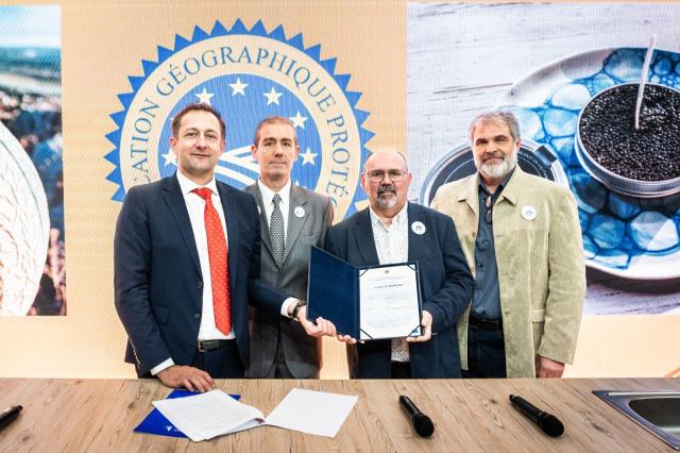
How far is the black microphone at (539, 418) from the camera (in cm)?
141.8
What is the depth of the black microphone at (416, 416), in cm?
136.9
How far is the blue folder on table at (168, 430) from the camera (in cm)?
139.9
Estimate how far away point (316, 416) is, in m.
1.509
